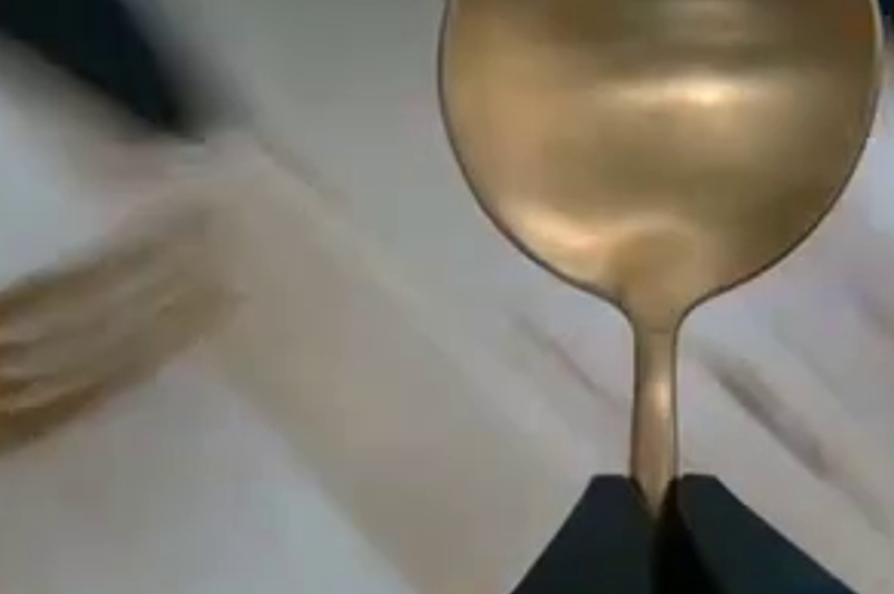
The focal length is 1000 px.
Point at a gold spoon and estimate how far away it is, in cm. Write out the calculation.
Position in the image: (659, 41)
Opposite edges: (446, 24), (806, 232)
Size in pixels = √((806 − 446)² + (232 − 24)²) = 416 px
Real size ≈ 4.6 cm
Depth = focal length × real size / size in pixels = 1000 × 4.6 / 416 = 11.1 cm
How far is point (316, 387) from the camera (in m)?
0.18
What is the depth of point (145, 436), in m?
0.16
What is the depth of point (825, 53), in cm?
11.0
